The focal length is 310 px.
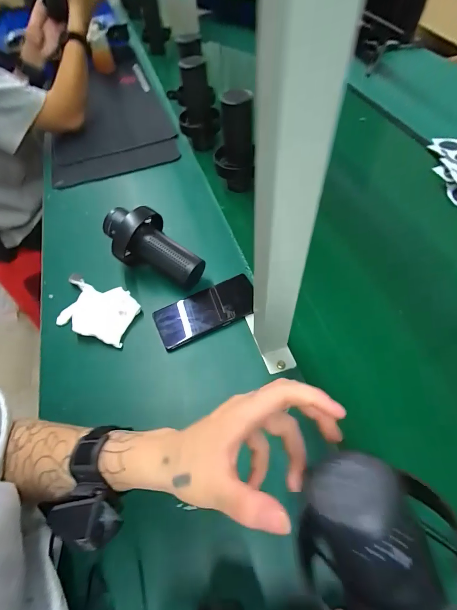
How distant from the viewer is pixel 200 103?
2.509ft

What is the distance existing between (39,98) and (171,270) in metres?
0.532

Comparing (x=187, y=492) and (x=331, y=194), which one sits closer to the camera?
(x=187, y=492)

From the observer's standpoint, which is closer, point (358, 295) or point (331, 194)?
point (331, 194)

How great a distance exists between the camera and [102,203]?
672mm

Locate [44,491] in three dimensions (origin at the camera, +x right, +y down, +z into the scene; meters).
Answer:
(-0.172, 0.174, 0.289)

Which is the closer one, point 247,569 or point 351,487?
point 351,487

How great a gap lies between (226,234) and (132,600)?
0.512m

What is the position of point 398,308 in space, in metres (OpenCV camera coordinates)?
(0.432, 0.009, 0.787)

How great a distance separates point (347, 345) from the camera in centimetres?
85.4

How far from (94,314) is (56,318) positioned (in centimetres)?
6.4

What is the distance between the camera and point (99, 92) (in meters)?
0.898

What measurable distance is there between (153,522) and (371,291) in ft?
2.290

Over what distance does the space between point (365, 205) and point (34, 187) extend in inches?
32.63

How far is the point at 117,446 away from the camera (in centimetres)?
27.2

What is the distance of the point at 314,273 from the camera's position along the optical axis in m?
0.813

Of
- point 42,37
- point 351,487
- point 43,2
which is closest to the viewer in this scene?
point 351,487

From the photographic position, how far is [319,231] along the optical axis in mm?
742

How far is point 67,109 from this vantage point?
0.818 metres

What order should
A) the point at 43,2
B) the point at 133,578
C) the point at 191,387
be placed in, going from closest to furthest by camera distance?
the point at 133,578 < the point at 191,387 < the point at 43,2

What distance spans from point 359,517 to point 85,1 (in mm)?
957

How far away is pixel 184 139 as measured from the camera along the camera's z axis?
2.391 ft

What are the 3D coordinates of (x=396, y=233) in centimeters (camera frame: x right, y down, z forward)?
(38.6, -16.4, 71.0)
